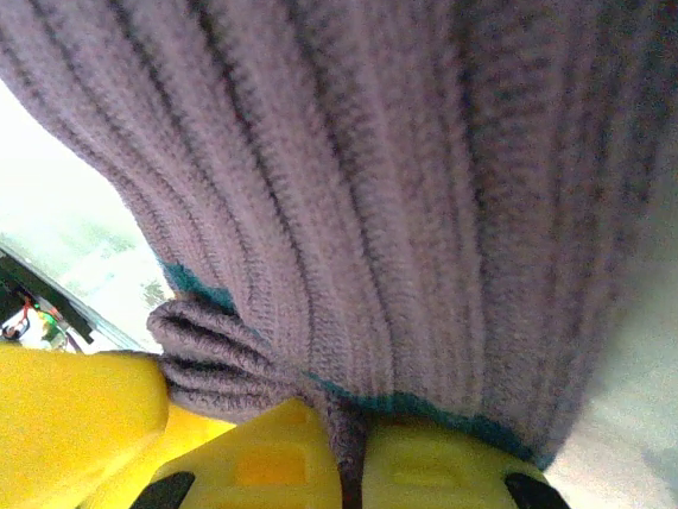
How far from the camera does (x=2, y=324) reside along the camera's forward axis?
0.398 meters

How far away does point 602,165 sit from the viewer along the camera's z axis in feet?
0.135

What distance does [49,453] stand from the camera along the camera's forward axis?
0.267ft

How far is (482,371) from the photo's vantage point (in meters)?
0.063

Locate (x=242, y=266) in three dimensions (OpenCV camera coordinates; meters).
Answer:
(-0.014, 0.002, 0.071)

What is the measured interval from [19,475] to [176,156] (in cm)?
6.1

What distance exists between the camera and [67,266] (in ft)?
0.808

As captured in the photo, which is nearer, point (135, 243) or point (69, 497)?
point (69, 497)

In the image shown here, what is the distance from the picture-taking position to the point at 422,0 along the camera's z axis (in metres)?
0.038

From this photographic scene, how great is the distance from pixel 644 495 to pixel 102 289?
23.1 cm

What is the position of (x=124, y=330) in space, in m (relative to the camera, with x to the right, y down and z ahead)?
(-0.127, 0.044, 0.275)

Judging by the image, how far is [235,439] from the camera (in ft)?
0.238

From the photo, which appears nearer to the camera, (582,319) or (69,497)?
(582,319)

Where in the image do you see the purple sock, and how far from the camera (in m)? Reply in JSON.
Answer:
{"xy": [382, 182], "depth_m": 0.050}

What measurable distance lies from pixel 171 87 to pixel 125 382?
6.4 cm

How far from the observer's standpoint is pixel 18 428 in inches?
3.13

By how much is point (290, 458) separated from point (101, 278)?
179mm

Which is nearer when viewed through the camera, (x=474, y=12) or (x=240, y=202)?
(x=474, y=12)
